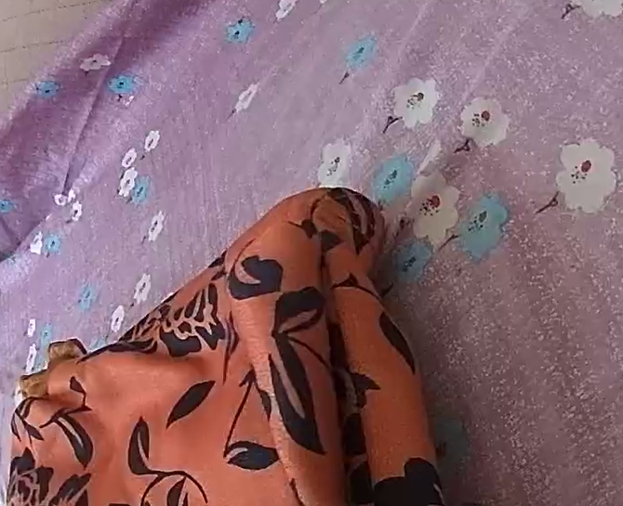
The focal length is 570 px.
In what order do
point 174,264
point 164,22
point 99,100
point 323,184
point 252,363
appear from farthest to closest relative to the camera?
point 99,100 → point 164,22 → point 174,264 → point 323,184 → point 252,363

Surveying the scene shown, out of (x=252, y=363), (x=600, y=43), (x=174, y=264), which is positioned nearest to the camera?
(x=252, y=363)

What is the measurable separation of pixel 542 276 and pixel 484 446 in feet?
0.175

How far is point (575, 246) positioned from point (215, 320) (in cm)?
11.8

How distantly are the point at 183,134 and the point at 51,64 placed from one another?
0.189 m

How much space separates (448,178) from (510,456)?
103 mm

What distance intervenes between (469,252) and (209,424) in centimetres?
10.1

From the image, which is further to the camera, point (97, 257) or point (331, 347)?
point (97, 257)

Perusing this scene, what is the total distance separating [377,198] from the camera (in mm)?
228

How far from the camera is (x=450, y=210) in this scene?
0.648 ft

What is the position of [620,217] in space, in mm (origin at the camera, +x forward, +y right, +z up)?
(150, 90, 14)

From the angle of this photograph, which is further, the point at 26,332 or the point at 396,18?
the point at 26,332

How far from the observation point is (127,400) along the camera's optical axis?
22.0 cm

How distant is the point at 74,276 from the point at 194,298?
27.4 cm

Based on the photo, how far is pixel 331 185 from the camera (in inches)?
9.99

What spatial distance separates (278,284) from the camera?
154 mm

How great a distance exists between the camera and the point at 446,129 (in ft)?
0.708

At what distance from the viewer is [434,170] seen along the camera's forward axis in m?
0.210

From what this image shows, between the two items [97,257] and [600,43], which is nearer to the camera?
[600,43]

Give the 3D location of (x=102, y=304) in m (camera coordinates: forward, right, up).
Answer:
(0.378, -0.145, -0.033)

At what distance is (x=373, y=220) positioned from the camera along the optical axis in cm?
20.2

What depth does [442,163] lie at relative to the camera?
8.25 inches

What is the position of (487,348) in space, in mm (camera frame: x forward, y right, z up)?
(164, 53, -27)
